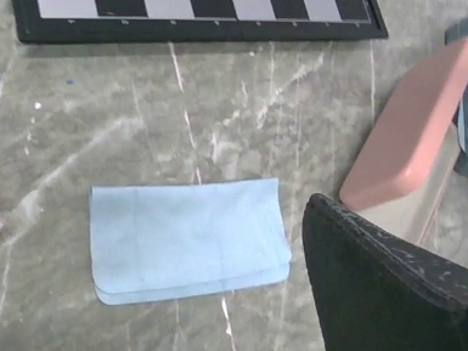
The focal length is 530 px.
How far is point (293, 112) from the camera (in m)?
0.406
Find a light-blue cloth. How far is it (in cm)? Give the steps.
Position in the image: (187, 239)
Opposite edges: (187, 186), (192, 295)
Apparent size = √((192 - 187)² + (295 - 186)²) = 109 px
Physical size ≈ 6.7 cm
Depth = focal length · physical size / apparent size = 530 · 6.7 / 109 = 32.6 cm
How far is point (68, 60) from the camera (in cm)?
33.3
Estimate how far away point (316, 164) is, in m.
0.400
